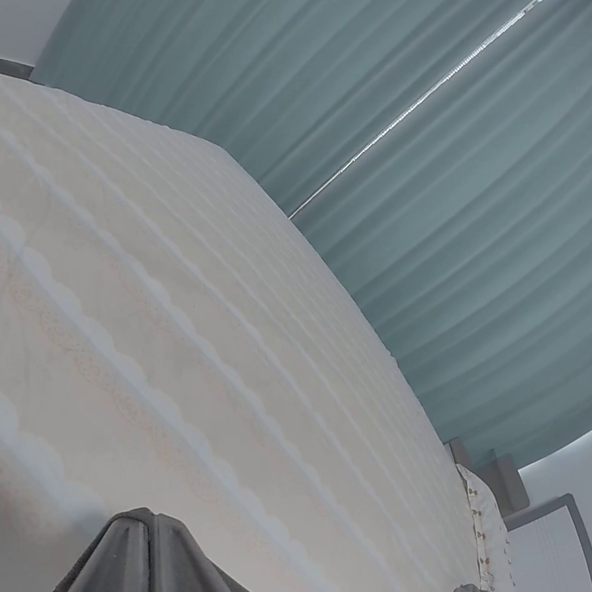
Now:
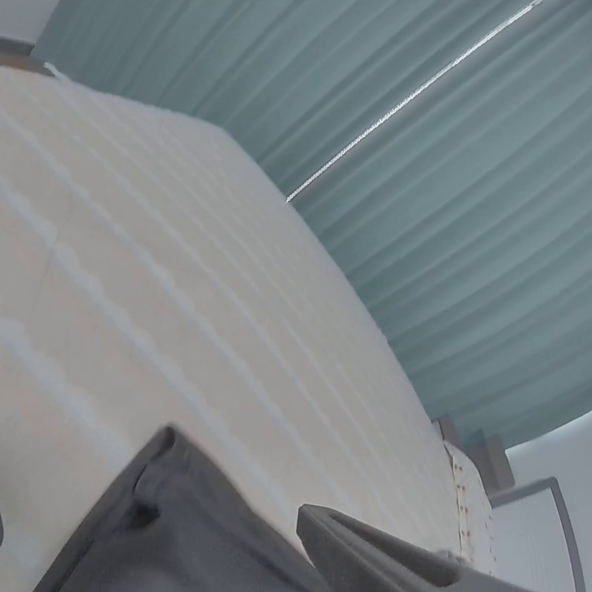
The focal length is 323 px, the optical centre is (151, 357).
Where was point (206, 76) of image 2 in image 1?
[205, 97]
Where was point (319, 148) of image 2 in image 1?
[321, 166]
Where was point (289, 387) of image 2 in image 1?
[306, 421]
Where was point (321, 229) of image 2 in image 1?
[325, 249]
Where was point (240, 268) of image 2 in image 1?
[246, 285]
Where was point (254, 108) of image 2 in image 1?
[254, 128]
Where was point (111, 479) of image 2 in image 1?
[80, 559]
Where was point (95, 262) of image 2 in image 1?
[72, 271]
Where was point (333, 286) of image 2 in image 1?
[342, 306]
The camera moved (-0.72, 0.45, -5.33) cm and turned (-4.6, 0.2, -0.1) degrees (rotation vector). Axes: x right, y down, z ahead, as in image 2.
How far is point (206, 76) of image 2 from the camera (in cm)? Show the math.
In image 1: (205, 97)
Lens distortion: too large to triangulate
Depth by eye: about 111.5 cm
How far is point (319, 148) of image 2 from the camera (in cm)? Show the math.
In image 1: (321, 166)
Lens distortion: too large to triangulate
Depth by eye: about 105.1 cm
